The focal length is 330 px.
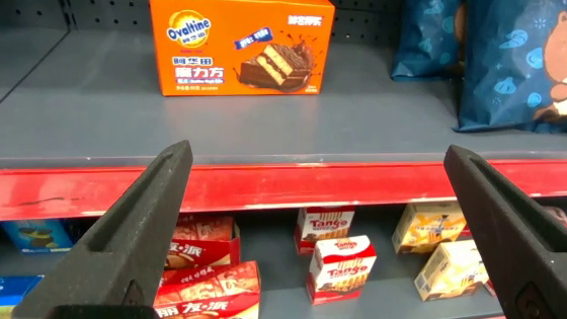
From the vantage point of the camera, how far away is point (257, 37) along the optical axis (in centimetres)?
32.7

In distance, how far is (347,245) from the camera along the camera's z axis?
0.54m

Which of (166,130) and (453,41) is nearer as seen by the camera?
(166,130)

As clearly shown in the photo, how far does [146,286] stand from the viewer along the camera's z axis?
0.08 meters

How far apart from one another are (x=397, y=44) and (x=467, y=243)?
36.2cm

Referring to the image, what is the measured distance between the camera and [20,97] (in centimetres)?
32.2

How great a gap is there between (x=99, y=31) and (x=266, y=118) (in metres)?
0.29

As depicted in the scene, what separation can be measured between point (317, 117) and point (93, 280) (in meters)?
0.30

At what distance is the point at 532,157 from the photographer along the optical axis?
324mm

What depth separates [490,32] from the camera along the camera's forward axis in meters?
0.33

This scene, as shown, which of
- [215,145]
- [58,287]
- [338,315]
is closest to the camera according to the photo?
[58,287]

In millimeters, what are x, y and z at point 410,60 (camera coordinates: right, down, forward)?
(175, -137, 441)

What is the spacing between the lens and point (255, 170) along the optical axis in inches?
11.42

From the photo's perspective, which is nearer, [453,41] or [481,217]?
[481,217]

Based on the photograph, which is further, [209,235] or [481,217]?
[209,235]

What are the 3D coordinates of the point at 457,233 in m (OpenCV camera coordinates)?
(0.364, 0.155, 0.665)

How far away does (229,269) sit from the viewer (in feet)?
1.67

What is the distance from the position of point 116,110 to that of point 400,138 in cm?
28.1

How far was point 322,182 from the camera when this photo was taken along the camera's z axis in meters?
0.31

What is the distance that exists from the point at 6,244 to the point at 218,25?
0.57 m

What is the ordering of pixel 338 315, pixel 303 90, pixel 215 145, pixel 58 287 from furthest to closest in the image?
pixel 338 315 > pixel 303 90 > pixel 215 145 > pixel 58 287

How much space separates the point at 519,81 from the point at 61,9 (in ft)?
1.82

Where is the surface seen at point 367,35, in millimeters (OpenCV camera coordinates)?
(137, -202, 527)
